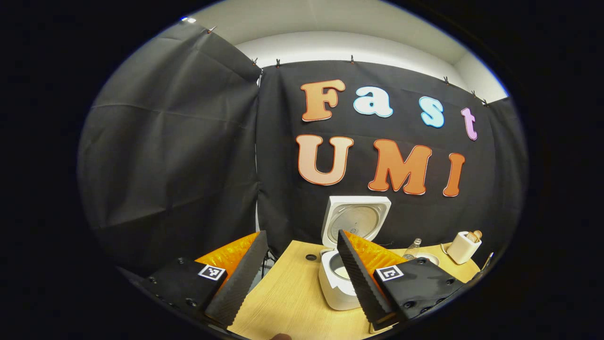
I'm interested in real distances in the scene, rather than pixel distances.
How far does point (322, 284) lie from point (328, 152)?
70.1cm

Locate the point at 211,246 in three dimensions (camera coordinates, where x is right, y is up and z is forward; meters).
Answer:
(-0.466, -0.437, 0.572)

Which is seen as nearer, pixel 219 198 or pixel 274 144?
pixel 219 198

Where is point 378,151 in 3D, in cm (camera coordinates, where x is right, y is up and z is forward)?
(39.3, 11.4, 71.2)

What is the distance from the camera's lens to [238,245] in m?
0.110

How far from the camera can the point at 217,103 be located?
60.6 cm

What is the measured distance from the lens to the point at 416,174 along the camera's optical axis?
2.142 feet

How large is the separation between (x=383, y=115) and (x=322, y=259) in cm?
83.8

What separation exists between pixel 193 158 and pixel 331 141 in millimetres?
684

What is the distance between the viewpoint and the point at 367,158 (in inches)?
29.01

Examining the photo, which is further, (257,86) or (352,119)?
(257,86)

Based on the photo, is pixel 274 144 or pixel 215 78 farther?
pixel 274 144

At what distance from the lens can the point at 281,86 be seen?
0.885m

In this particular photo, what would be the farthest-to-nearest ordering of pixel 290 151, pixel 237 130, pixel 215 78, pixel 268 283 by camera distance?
pixel 290 151 → pixel 237 130 → pixel 215 78 → pixel 268 283

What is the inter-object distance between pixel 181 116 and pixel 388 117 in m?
1.003

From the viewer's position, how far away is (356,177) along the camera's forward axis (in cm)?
76.4

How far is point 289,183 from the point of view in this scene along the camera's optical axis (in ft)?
3.112

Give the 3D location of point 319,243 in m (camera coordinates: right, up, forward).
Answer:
(0.108, -0.541, 0.886)

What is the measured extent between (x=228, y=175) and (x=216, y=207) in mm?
201

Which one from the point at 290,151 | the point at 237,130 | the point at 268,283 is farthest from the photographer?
the point at 290,151

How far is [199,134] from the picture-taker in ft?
1.756

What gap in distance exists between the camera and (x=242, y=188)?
836 mm

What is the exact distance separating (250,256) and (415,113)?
3.253 ft
